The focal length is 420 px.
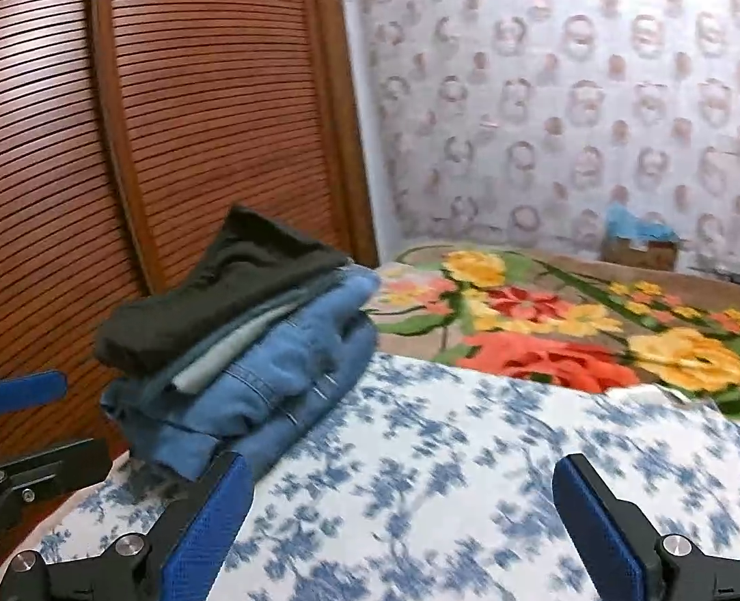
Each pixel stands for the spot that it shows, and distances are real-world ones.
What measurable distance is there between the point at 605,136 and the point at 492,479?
1784 mm

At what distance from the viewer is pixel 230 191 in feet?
3.43

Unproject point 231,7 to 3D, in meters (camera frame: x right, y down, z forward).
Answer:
(-0.376, -0.790, 0.917)

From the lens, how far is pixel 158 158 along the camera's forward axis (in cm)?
85.9

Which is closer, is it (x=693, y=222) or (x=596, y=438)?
(x=596, y=438)

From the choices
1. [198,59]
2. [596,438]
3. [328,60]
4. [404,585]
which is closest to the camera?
[404,585]

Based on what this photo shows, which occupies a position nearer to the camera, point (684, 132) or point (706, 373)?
point (706, 373)

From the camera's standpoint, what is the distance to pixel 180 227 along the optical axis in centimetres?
93.4

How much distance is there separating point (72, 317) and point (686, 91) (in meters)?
2.18

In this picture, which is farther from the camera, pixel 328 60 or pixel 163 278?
pixel 328 60

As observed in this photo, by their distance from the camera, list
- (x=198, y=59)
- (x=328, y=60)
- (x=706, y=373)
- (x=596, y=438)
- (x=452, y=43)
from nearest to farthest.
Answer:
1. (x=596, y=438)
2. (x=706, y=373)
3. (x=198, y=59)
4. (x=328, y=60)
5. (x=452, y=43)

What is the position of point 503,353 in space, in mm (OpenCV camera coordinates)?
(286, 111, 897)

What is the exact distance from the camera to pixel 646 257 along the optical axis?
1485mm

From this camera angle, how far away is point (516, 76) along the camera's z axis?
1694 mm

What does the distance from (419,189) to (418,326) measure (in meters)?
1.36

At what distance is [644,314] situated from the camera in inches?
38.19

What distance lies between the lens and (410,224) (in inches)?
92.64

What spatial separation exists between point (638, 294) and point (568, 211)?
86.7 cm

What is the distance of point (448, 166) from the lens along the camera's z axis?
2.08m

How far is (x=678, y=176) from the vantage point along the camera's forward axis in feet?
4.76

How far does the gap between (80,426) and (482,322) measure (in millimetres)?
973

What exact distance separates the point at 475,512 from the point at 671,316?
3.154ft

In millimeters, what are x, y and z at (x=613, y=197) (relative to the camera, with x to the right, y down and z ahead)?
(1070, -489, 1674)
